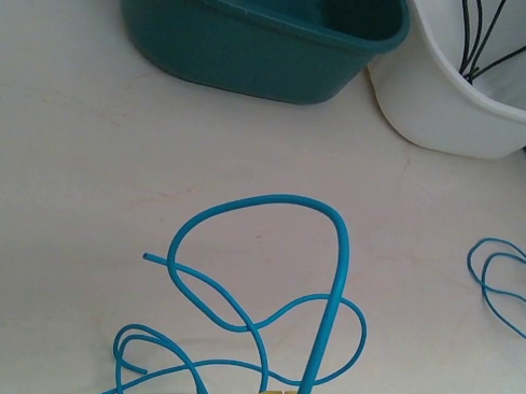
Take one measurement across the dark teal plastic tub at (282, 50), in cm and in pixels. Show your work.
Real span ≈ 13.1 cm
Edge pixels: (141, 51), (388, 51)
Apparent span = 388 − 141 = 247 px
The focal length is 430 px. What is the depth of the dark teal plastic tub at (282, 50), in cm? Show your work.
Distance = focal length × real span ÷ apparent span = 430 × 13.1 ÷ 247 = 22.8 cm
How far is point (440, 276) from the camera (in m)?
0.27
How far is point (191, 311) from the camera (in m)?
0.19
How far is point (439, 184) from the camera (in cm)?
30.6
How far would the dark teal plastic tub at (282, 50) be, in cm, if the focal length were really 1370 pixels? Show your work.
Distance = focal length × real span ÷ apparent span = 1370 × 13.1 ÷ 247 = 72.7 cm
